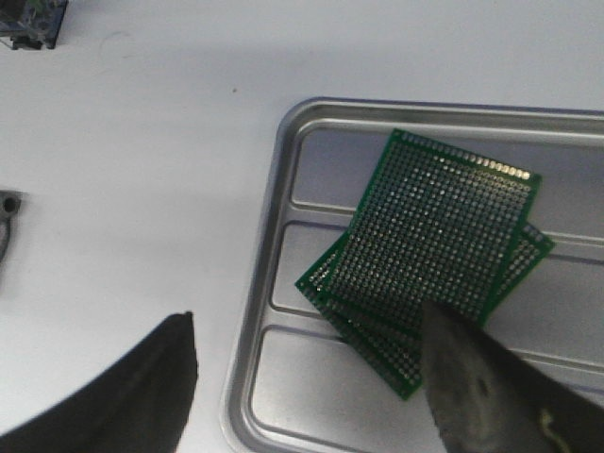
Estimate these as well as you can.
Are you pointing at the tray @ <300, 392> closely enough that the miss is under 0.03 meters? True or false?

false

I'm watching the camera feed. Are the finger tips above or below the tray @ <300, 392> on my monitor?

above

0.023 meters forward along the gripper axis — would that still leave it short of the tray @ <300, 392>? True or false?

true

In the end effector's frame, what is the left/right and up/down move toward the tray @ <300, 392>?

0.003 meters to the left, then 0.057 meters down

